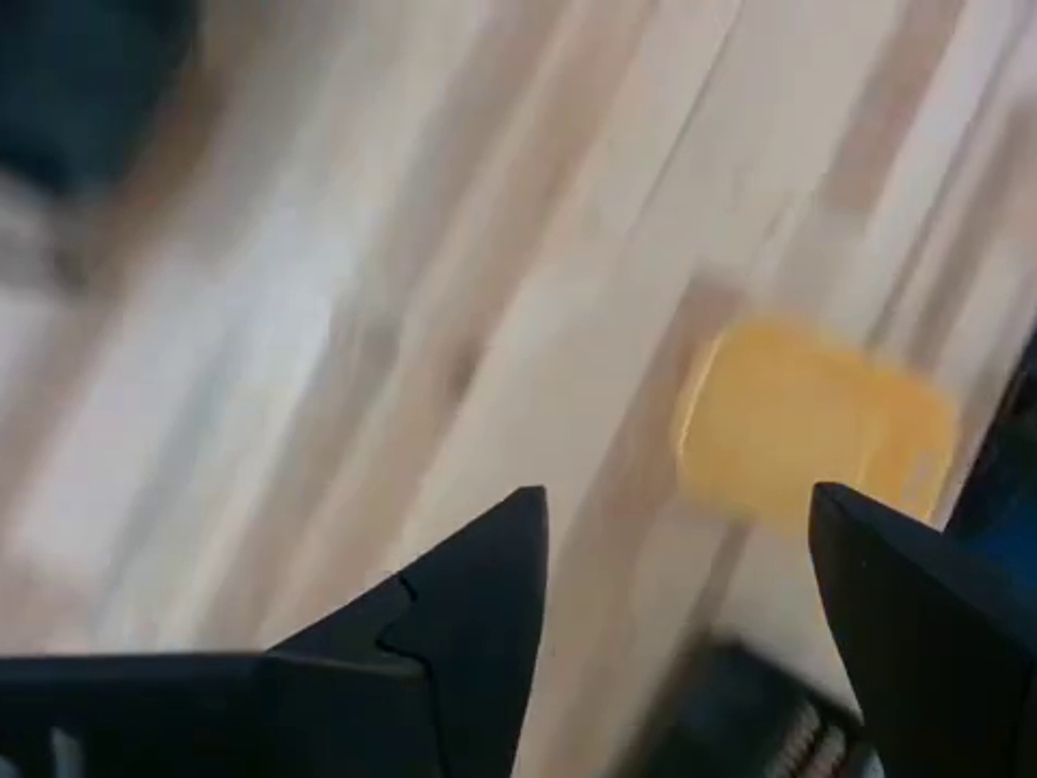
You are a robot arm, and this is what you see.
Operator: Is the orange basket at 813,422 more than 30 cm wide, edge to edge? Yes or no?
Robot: No.
